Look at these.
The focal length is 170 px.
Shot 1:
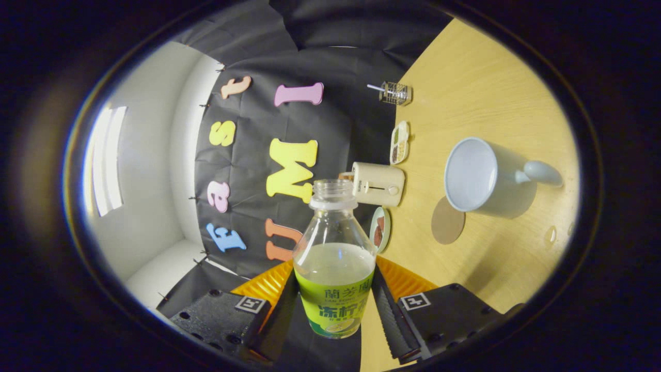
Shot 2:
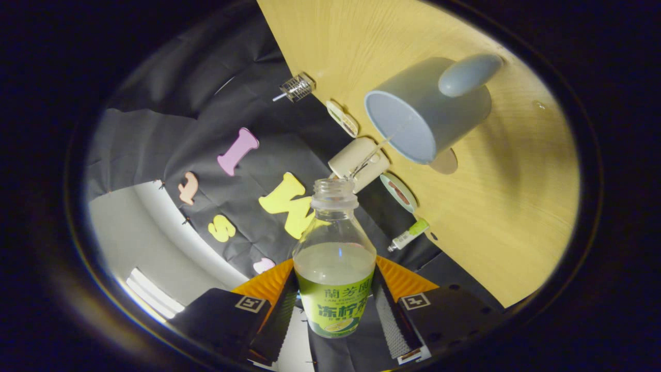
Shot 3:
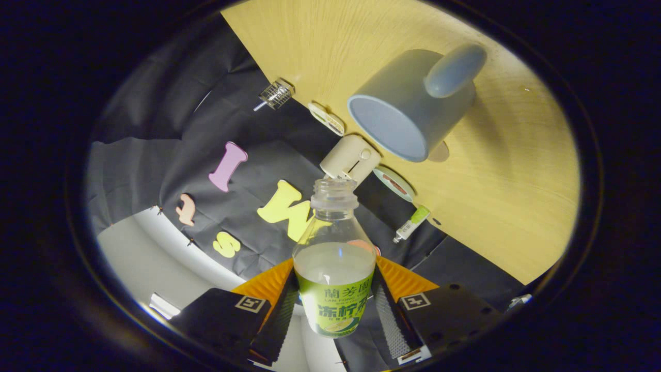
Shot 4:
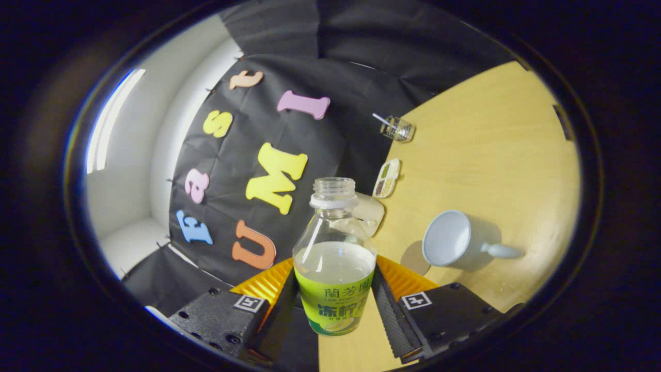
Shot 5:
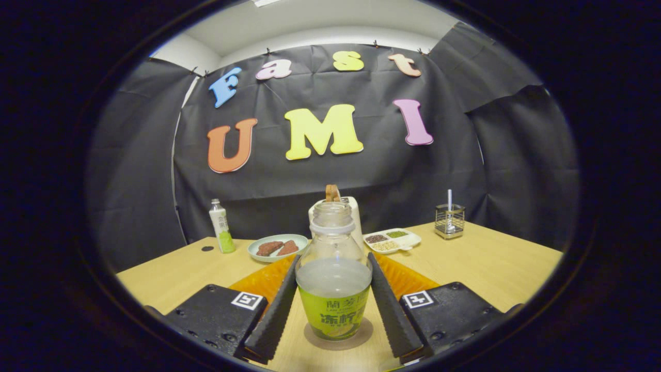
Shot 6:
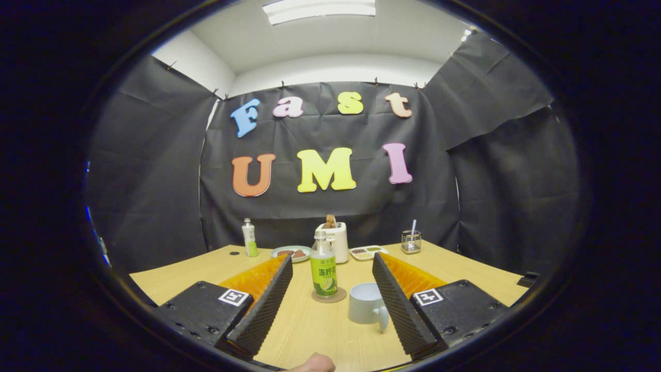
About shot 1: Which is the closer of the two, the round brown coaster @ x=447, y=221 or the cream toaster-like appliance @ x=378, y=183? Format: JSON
{"result": "round brown coaster"}
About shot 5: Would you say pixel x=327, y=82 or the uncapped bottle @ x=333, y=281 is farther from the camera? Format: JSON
{"result": "pixel x=327, y=82"}
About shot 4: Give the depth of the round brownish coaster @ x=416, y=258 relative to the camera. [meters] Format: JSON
{"result_m": 0.300}
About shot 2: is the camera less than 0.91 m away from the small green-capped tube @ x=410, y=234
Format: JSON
{"result": true}
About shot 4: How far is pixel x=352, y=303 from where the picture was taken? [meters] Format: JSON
{"result_m": 0.095}
